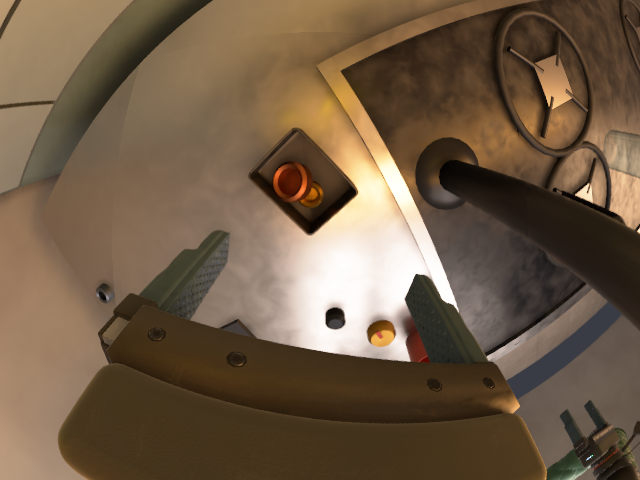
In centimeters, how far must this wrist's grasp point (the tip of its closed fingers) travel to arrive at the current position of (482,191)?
21.5

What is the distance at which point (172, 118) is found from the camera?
364 mm

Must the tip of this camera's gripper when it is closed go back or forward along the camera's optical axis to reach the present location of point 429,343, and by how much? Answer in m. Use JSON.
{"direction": "back", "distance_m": 0.037}

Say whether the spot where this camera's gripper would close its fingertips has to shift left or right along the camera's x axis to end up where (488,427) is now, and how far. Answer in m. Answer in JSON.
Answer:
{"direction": "right", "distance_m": 0.040}

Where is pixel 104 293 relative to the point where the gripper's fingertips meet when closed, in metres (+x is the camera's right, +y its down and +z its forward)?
(-0.524, 0.113, 0.332)

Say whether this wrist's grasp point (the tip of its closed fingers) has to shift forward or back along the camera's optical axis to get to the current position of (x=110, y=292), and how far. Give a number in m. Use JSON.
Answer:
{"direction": "forward", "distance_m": 0.349}

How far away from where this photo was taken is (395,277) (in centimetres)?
47.5

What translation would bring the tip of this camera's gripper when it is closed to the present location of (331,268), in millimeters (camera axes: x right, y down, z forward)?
(19, 34, 317)

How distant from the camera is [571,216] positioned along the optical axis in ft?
0.43

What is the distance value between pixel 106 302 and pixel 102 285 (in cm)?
4.3

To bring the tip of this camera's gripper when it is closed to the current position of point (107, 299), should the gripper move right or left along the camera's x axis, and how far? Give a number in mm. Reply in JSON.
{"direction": "left", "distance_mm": 522}

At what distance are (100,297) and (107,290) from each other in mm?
39

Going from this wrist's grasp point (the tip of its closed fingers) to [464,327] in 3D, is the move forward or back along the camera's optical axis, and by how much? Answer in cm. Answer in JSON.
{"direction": "back", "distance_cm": 4.5}

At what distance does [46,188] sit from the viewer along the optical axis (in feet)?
2.21

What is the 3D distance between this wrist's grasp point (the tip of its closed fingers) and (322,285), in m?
0.34

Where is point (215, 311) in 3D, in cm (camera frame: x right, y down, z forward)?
(-22.0, 15.1, 51.5)

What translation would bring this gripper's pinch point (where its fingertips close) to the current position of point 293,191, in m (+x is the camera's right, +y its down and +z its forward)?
(-0.041, -0.090, 0.240)

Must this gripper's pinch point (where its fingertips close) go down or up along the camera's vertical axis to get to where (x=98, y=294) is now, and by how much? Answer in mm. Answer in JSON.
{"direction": "down", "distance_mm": 120}

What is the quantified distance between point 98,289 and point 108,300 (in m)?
0.04

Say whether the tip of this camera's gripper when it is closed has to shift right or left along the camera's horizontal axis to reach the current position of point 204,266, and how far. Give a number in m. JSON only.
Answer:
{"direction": "left", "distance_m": 0.053}
